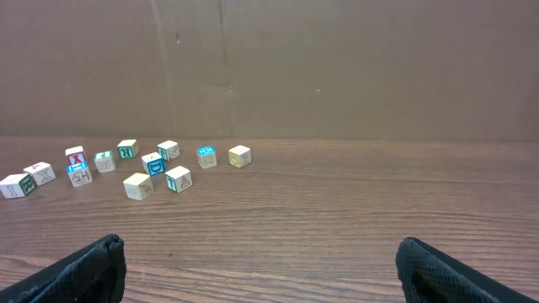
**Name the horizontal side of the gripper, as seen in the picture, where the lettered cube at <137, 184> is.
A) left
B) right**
A

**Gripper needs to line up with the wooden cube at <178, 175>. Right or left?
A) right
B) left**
B

